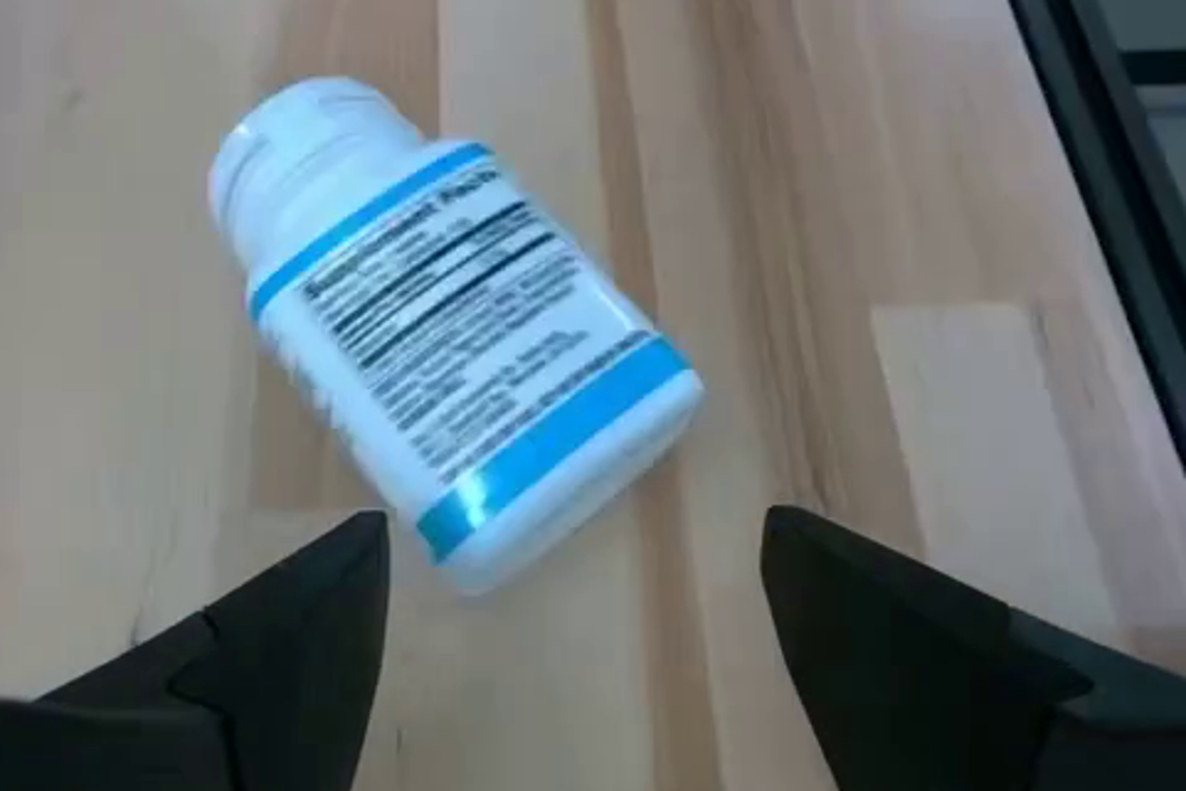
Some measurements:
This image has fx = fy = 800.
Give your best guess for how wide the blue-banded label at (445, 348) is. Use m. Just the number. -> 0.046
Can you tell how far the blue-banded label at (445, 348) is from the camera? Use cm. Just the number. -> 11.3
